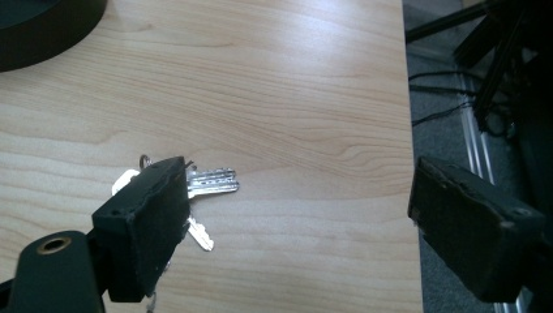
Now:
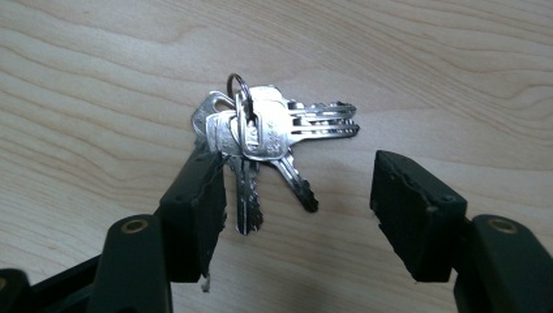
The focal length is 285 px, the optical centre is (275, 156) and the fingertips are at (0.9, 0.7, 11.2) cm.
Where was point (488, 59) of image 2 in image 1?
[319, 133]
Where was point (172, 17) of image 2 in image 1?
[102, 127]
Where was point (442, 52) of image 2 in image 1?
[289, 132]
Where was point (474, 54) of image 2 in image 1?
[310, 131]
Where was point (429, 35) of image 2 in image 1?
[279, 123]
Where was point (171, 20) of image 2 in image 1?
[101, 128]
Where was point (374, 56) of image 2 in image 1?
[245, 138]
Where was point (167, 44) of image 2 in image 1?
[97, 144]
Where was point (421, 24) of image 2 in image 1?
[273, 117]
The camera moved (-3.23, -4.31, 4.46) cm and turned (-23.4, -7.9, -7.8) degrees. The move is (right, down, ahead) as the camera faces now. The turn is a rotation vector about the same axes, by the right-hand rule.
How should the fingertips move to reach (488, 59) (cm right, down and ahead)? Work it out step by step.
Match in image 1: (319, 133)
Lens distortion: small
Corrected for the turn = (319, 133) rotated by (23.4, 7.9, 7.8) degrees = (381, 12)
Parallax in x = 381 - 488 = -107 px
Pixels from centre = 381 - 275 = 106 px
Depth = (focal length × move right - pixels from centre × move ahead) / parallax = (285 × (-3.23) - 106 × 4.46) / (-107) = (-920.55 - 472.76) / (-107) = -1393.31 / (-107) = 13.0 cm
Right of the camera = (x - centre x) × depth / focal length = (488 - 275) × 13.0 / 285 = 9.7 cm
Down from the camera = (y - centre y) × depth / focal length = (59 - 156) × 13.0 / 285 = -4.4 cm
Offset = (right, down, depth) - fingertips = (9.7, -4.4, 13.0) - (0.9, 0.7, 11.2) = (8.8, -5.1, 1.8) cm
Between the fingers? no
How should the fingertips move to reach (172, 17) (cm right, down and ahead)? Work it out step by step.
Match in image 1: (102, 127)
Lens distortion: small
Corrected for the turn = (102, 127) rotated by (23.4, 7.9, 7.8) degrees = (145, -20)
Parallax in y = -20 - 17 = -37 px
Pixels from centre = -20 - 156 = -176 px
Depth = (focal length × move down - pixels from centre × move ahead) / parallax = (285 × (-4.31) - (-176) × 4.46) / (-37) = (-1228.35 - (-784.96)) / (-37) = -443.39 / (-37) = 12.0 cm
Right of the camera = (x - centre x) × depth / focal length = (172 - 275) × 12.0 / 285 = -4.3 cm
Down from the camera = (y - centre y) × depth / focal length = (17 - 156) × 12.0 / 285 = -5.9 cm
Offset = (right, down, depth) - fingertips = (-4.3, -5.9, 12.0) - (0.9, 0.7, 11.2) = (-5.2, -6.6, 0.8) cm
Between the fingers? no
